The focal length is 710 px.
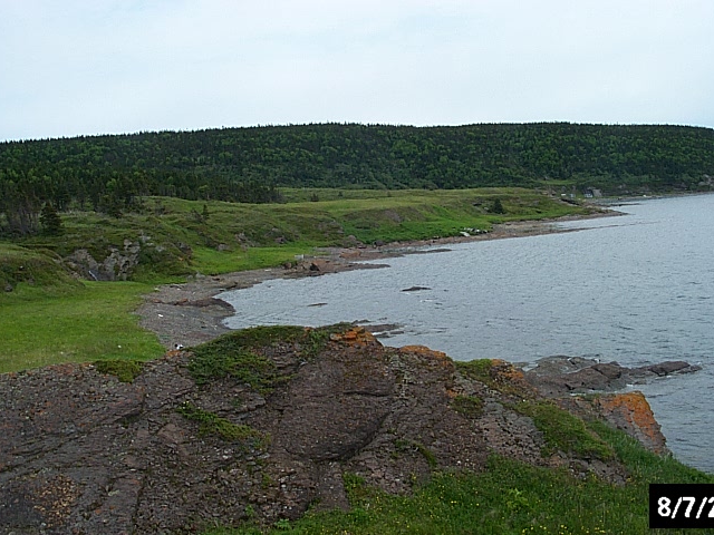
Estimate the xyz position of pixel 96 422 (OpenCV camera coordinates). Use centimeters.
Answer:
(-540, 323, 1478)

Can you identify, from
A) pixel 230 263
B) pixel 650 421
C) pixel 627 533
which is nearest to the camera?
pixel 627 533

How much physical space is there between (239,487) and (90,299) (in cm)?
3876

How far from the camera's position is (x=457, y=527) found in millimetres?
12403

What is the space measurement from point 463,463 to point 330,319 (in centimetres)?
3244

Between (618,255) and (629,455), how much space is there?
63.3 metres

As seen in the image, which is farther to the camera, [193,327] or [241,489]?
[193,327]

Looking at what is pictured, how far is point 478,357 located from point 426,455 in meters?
20.2

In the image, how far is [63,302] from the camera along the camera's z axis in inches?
1801

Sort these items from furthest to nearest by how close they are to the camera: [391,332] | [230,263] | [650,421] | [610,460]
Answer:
[230,263], [391,332], [650,421], [610,460]

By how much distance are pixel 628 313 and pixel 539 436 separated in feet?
102

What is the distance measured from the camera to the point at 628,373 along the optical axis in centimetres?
3009

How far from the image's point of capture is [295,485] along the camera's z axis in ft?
45.4

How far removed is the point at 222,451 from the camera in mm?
14536

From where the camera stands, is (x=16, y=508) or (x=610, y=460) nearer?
(x=16, y=508)

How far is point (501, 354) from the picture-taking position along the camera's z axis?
35015 millimetres

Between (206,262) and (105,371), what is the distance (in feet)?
196

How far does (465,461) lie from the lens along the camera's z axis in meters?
14.9

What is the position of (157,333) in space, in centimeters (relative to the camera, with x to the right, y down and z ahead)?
(-1003, 335, 3584)

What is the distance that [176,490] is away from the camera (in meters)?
13.3

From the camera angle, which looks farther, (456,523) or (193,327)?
(193,327)

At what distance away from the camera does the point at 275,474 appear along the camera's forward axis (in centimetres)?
1402

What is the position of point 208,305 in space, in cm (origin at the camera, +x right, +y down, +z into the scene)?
(-1089, 282, 5192)
